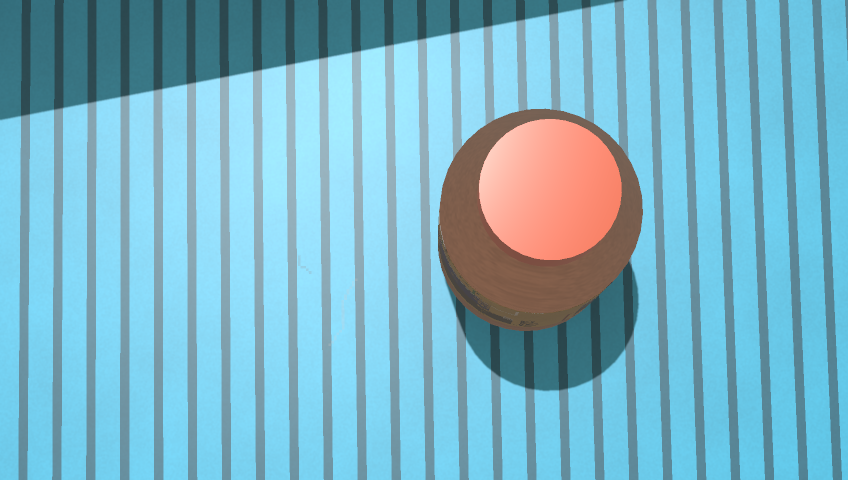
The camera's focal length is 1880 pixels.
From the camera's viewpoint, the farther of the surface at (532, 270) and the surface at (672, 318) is the surface at (672, 318).
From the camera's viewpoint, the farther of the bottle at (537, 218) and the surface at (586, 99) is the surface at (586, 99).
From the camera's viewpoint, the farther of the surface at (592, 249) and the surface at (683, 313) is the surface at (683, 313).
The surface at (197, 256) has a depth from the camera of forty-nine centimetres.
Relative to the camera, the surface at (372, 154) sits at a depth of fifty centimetres.
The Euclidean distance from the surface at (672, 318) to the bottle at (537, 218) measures eleven centimetres.
